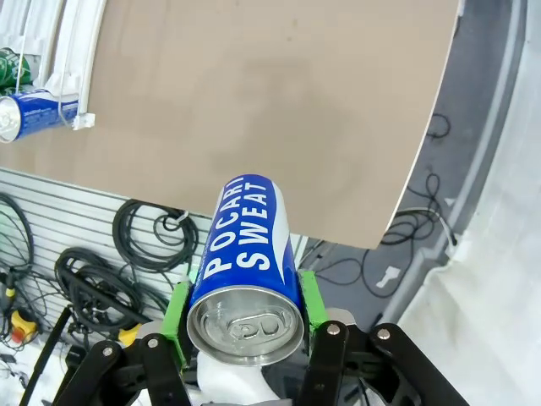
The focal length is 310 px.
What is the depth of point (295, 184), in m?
0.429
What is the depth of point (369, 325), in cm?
179.9
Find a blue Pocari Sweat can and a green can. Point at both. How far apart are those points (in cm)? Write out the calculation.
Blue Pocari Sweat can: pixel (245, 320), depth ≈ 11.7 cm
Green can: pixel (29, 63), depth ≈ 30.1 cm
Offset across the image ≈ 42.1 cm
Depth offset = 30.1 - 11.7 = 18.4 cm
Distance = √(offset across the image² + depth offset²) = √(42.1² + 18.4²) = 45.9 cm
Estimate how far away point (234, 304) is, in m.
0.116
